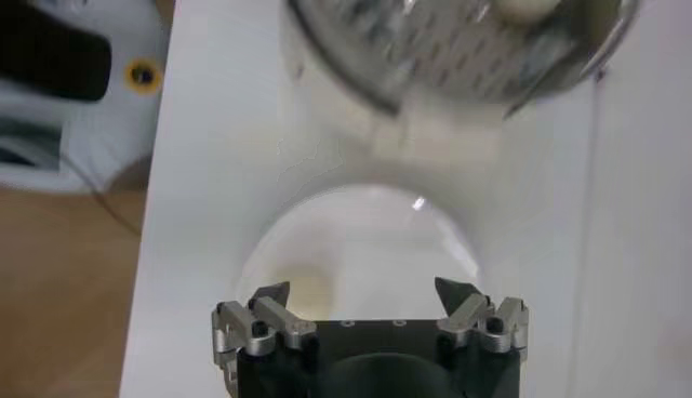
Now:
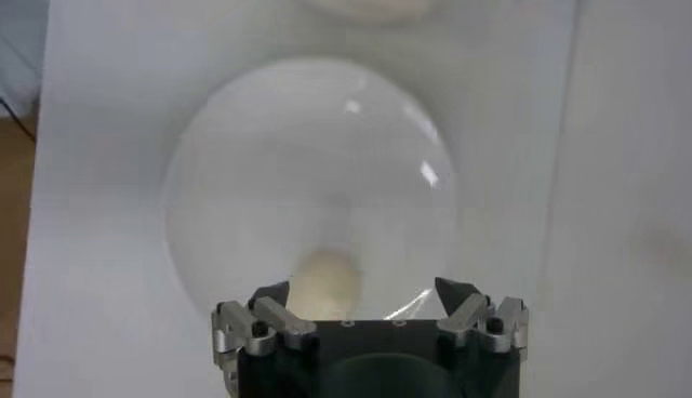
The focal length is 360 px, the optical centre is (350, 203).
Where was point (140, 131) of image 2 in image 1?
[214, 252]
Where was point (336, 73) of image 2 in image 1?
[375, 197]
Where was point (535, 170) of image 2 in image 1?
[560, 266]
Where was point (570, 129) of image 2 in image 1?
[592, 227]
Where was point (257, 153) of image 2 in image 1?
[308, 266]
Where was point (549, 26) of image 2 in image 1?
[567, 135]
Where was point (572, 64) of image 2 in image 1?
[591, 167]
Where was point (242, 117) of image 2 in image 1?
[296, 238]
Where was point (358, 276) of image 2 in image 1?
hidden
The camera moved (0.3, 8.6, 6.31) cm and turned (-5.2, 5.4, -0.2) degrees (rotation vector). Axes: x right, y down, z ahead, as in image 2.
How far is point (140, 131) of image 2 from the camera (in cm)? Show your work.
Match in image 1: (214, 252)
Lens distortion: small
With the camera's turn undone = (214, 252) rotated by (5.2, -5.4, 0.2) degrees = (175, 220)
Parallax in y = 220 - 131 = 89 px
Pixels from centre = 220 - 203 = 17 px
Depth = (focal length · move down - pixels from centre · move ahead) / parallax = (360 · 8.6 - 17 · 6.31) / 89 = (3096 - 107.27) / 89 = 2988.73 / 89 = 33.6 cm
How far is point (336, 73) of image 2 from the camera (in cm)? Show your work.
Match in image 1: (375, 197)
Lens distortion: small
With the camera's turn undone = (375, 197) rotated by (5.2, -5.4, 0.2) degrees = (341, 164)
Parallax in y = 164 - 73 = 91 px
Pixels from centre = 164 - 203 = -39 px
Depth = (focal length · move down - pixels from centre · move ahead) / parallax = (360 · 8.6 - (-39) · 6.31) / 91 = (3096 - (-246.09)) / 91 = 3342.09 / 91 = 36.7 cm
